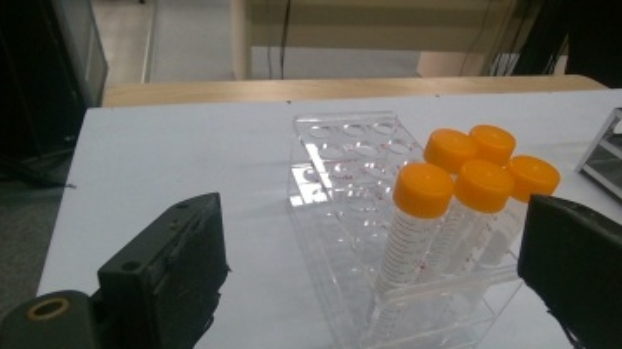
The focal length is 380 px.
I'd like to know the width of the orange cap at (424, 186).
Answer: 1.9 centimetres.
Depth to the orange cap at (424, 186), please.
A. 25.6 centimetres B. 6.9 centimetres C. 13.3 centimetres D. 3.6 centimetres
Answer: C
